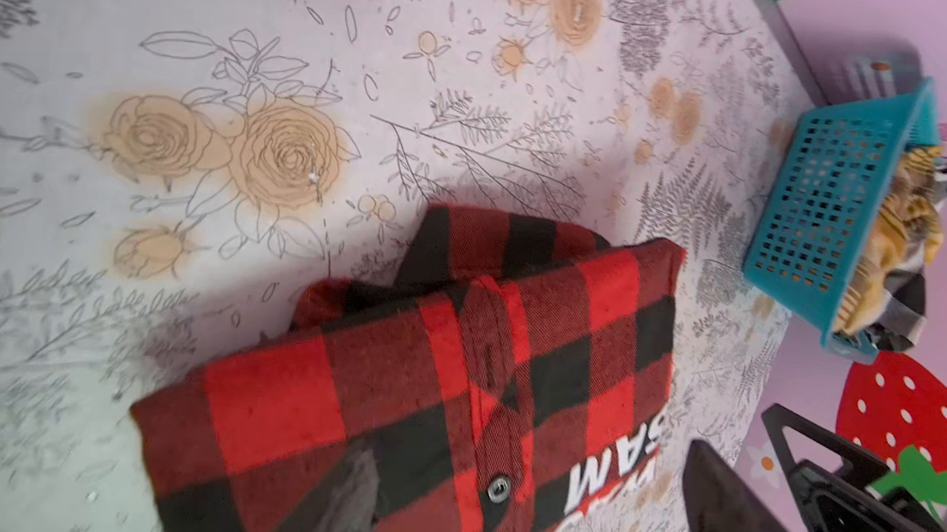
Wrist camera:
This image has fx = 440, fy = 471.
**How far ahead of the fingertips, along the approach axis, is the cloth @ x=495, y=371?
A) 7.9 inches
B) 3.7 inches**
B

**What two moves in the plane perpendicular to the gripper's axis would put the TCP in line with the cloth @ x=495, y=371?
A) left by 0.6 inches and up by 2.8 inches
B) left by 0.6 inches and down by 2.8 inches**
B

